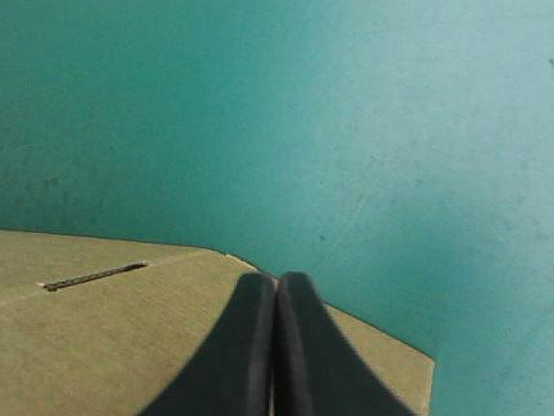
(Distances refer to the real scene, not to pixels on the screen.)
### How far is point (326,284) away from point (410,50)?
10.5 centimeters.

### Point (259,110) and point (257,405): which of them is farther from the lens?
Point (259,110).

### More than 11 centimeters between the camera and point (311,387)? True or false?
False.

